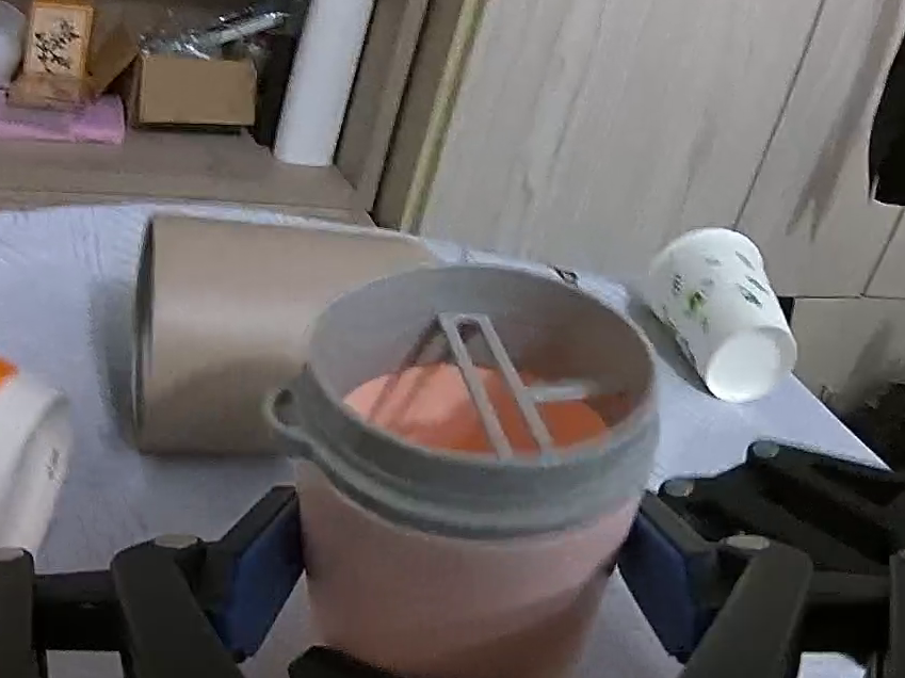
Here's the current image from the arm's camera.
### what depth is the small white cup at column 709, row 289 at
(Unit: mm) Return JSON.
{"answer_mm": 401}

### Roughly how long would you say the small white cup at column 709, row 289 is (mm)? Return JSON.
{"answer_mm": 96}

